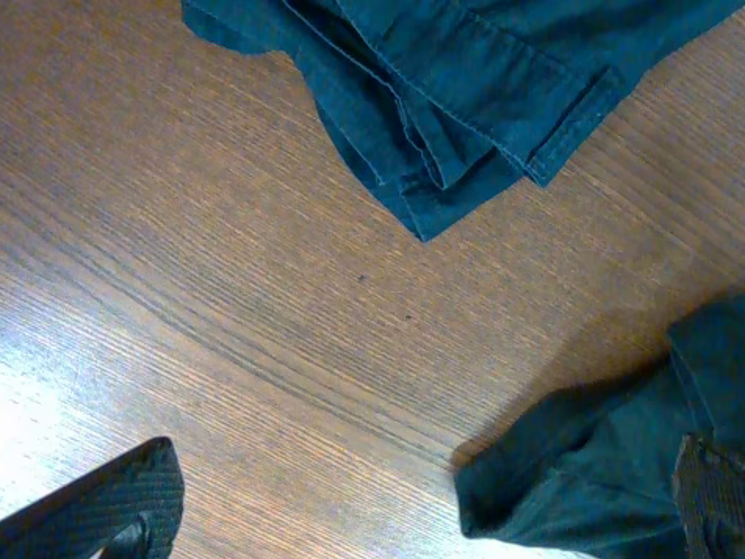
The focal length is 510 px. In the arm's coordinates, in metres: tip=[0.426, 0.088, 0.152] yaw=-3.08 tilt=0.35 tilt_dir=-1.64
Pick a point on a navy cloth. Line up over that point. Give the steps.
Navy cloth: pixel (467, 86)
Where the gripper would land: (414, 315)
Offset right in the image: about 0.020 m
Offset up in the image: about 0.101 m
Image right, in the arm's axes = (cos(yaw), sin(yaw)) = (cos(-3.08), sin(-3.08)) = (-0.998, -0.062)
Image up, in the arm's axes = (-sin(yaw), cos(yaw)) = (0.062, -0.998)
Move = offset right * image right + offset up * image up = 0.020 * (-0.998, -0.062) + 0.101 * (0.062, -0.998) = (-0.014, -0.102) m
New position = tip + move = (0.426, 0.088) + (-0.014, -0.102) = (0.412, -0.014) m
Distance to move = sqrt((-0.014)^2 + (-0.102)^2) = 0.103 m
Lined up before moving (within 0.02 m)? 0.103 >= 0.02, so no
